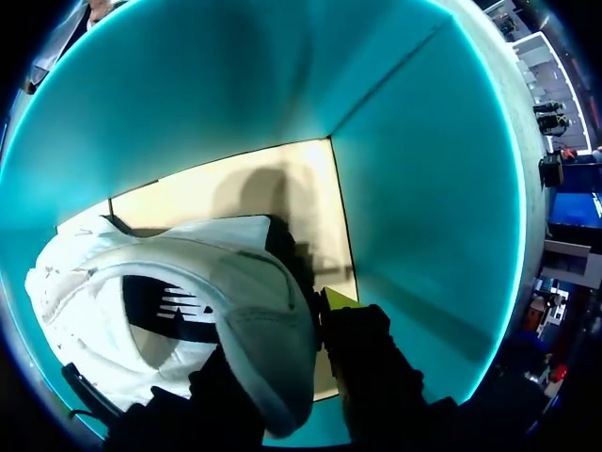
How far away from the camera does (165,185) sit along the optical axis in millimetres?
129

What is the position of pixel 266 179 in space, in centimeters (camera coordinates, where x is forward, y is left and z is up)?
(14.5, 2.9, 2.8)

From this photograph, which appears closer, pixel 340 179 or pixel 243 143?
pixel 243 143

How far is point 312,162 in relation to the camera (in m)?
0.150

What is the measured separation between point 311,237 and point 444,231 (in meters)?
0.106

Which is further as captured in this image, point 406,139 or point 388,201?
point 388,201

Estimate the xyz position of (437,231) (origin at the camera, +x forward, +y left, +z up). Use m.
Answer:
(0.065, -0.051, -0.006)

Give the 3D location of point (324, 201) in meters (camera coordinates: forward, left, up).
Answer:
(0.156, -0.015, 0.012)

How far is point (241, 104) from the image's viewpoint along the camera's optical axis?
72mm

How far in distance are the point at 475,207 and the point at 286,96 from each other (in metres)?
0.084

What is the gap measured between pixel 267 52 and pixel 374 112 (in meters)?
0.062

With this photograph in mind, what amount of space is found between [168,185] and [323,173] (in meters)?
0.124

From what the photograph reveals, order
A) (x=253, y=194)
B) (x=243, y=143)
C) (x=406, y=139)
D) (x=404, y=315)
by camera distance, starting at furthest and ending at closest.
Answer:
1. (x=253, y=194)
2. (x=243, y=143)
3. (x=404, y=315)
4. (x=406, y=139)

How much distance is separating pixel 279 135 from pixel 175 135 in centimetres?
6.6

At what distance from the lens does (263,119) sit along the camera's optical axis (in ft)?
0.306

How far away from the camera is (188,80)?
45 mm

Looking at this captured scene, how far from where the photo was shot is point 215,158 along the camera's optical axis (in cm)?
12.9

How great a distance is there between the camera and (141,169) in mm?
96

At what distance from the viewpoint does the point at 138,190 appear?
124 mm

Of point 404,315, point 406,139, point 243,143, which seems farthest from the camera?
point 243,143

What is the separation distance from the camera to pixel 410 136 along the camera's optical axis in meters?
0.068

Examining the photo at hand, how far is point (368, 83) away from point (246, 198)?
0.111 m
